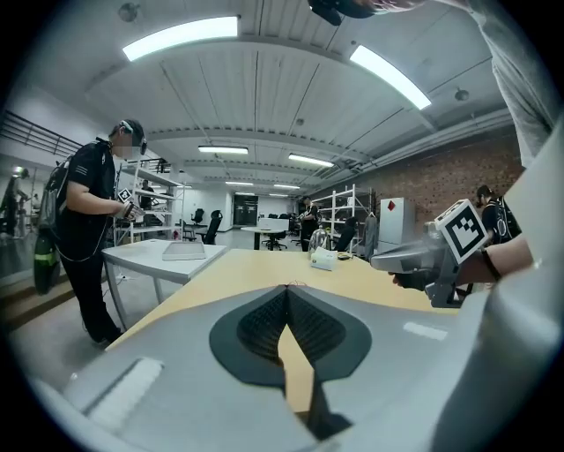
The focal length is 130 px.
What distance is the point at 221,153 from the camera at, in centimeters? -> 355.3 cm
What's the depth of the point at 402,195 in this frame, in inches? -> 93.1 in
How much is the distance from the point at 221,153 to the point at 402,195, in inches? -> 192.8 in
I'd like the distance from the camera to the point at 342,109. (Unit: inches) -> 68.5 in
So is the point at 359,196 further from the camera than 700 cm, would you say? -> no
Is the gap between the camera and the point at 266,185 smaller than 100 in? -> no
